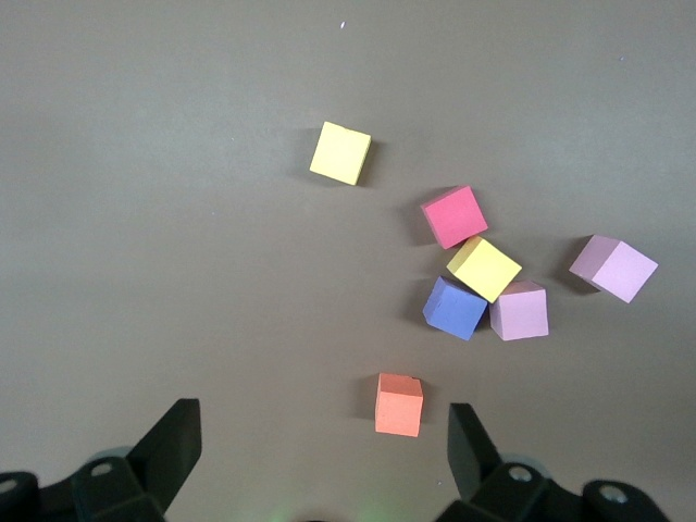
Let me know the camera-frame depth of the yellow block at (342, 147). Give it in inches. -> Roughly 20 inches.
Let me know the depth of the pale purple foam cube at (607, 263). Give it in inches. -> Roughly 21 inches.
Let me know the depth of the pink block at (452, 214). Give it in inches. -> Roughly 21 inches.
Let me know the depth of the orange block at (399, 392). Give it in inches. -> Roughly 23 inches.
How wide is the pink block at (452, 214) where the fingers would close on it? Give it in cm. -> My estimate is 6 centimeters.
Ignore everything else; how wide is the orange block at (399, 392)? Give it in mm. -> About 62 millimeters across.
